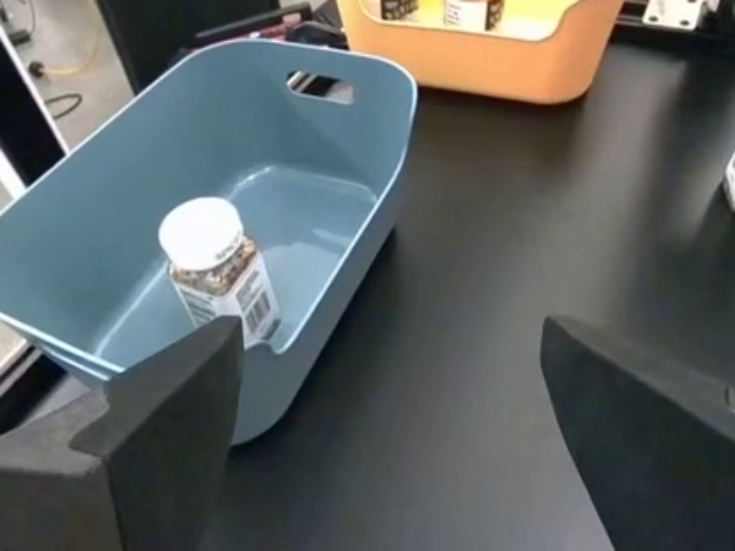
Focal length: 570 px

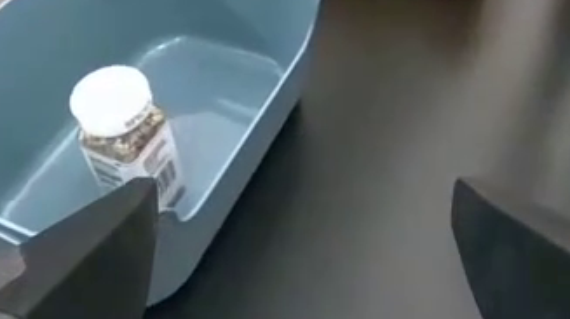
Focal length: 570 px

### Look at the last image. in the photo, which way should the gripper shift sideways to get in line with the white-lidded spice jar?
Left.

